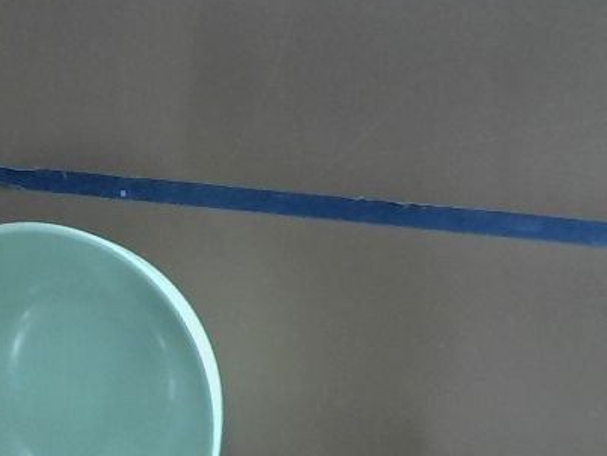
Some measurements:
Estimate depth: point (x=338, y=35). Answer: Roughly 28.1 cm
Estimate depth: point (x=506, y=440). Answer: Roughly 28.2 cm
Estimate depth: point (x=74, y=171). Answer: Roughly 30.1 cm
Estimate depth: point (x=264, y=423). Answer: Roughly 29.6 cm
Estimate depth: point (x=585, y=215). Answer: Roughly 27.3 cm
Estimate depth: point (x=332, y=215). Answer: Roughly 28.6 cm
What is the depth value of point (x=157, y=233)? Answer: Roughly 29.7 cm
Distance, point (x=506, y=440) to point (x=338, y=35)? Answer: Roughly 17.6 cm
